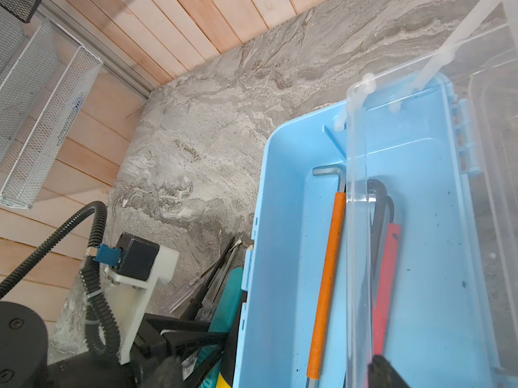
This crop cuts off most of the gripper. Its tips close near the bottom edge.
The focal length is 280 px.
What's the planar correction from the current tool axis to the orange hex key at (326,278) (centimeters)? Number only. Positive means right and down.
[5.3, 7.8]
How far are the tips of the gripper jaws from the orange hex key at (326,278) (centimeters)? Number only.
16.9
